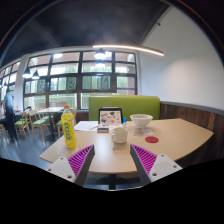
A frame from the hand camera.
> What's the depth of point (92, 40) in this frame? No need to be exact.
2.4 m
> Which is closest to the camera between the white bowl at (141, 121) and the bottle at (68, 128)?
the bottle
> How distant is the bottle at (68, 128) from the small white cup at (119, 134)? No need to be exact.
0.3 m
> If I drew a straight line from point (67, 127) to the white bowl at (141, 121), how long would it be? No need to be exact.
0.5 m
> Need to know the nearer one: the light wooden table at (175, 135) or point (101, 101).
the light wooden table at (175, 135)
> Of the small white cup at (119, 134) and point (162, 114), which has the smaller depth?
the small white cup at (119, 134)
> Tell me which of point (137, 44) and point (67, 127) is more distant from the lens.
point (137, 44)
